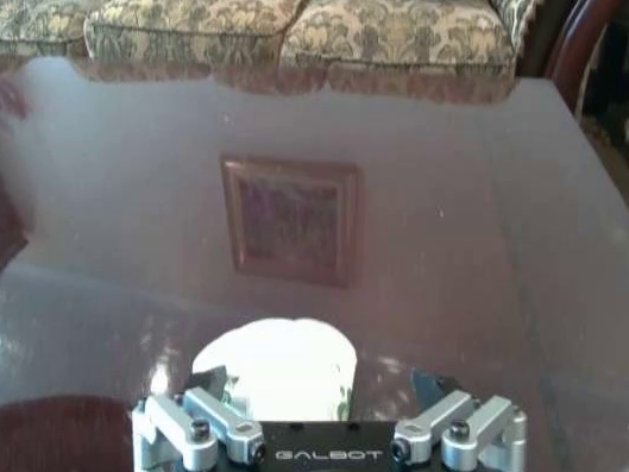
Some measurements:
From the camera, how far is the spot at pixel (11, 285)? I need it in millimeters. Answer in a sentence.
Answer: Measured from the camera, the spot at pixel (11, 285) is 302 mm away.
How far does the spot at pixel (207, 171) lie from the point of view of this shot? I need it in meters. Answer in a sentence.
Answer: The camera is separated from the spot at pixel (207, 171) by 0.412 m.
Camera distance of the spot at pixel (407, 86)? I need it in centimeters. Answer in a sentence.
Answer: From the lens, the spot at pixel (407, 86) is about 55.6 cm away.
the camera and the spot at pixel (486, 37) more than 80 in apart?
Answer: no
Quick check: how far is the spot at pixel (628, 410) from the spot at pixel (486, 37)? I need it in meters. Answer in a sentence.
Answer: distance from the spot at pixel (628, 410) to the spot at pixel (486, 37) is roughly 0.775 m
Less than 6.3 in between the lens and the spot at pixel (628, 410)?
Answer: no
